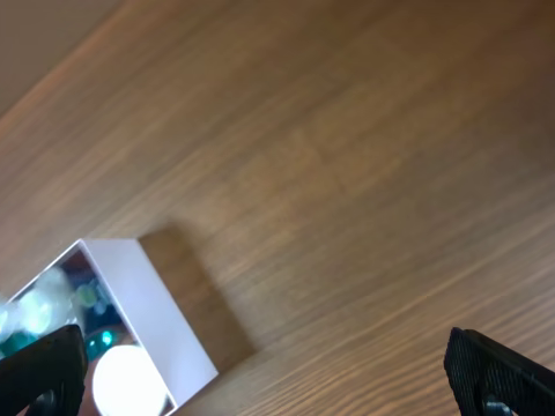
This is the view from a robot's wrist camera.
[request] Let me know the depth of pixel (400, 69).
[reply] 39.3 centimetres
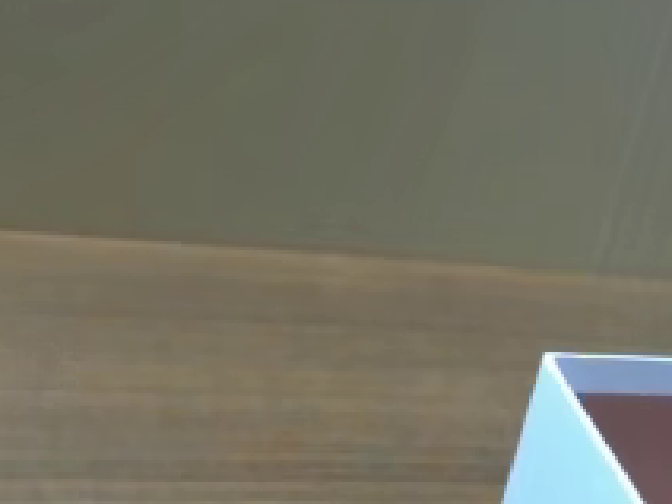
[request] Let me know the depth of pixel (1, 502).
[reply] 37.9 centimetres
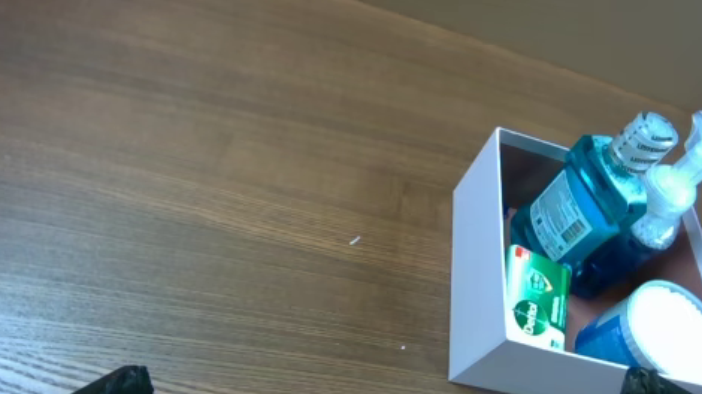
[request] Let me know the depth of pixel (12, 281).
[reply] 33.1 centimetres
